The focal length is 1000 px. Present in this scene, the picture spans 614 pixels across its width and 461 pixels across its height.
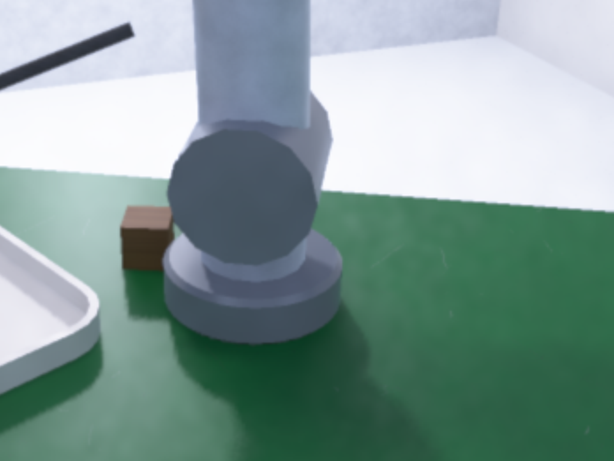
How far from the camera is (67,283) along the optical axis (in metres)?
0.673

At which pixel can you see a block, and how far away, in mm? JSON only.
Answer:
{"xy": [145, 237], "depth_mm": 715}

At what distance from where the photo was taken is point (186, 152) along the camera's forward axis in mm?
599

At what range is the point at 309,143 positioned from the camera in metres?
0.621

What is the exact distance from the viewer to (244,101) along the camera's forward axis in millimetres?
596

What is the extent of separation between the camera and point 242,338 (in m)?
0.645
